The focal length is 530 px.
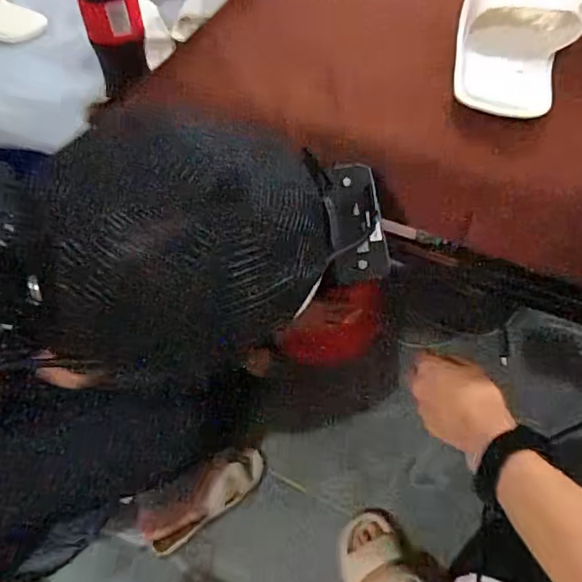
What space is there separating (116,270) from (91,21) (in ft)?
1.32

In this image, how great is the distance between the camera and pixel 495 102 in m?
0.46

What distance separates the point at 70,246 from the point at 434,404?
56.4cm

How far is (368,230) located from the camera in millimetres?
440

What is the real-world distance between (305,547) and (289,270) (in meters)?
0.52

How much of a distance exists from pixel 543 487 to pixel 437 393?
0.418 feet

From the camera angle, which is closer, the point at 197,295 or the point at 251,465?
the point at 197,295

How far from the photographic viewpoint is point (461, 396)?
0.47 metres

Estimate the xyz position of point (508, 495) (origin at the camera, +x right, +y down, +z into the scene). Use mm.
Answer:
(140, 125, 374)

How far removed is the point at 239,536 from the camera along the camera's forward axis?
3.316 feet

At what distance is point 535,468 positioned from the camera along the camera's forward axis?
0.38 m

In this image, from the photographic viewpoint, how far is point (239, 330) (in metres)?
0.91

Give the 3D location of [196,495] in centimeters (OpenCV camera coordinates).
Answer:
(-16.8, 34.2, 100.6)

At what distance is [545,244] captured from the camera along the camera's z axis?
545 millimetres

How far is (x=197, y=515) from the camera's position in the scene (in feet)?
3.27

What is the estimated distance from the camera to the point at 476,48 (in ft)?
1.71

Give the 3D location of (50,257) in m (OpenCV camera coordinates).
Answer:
(-0.358, -0.057, 0.778)

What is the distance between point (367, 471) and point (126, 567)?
46.3 cm

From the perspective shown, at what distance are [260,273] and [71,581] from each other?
0.62 metres
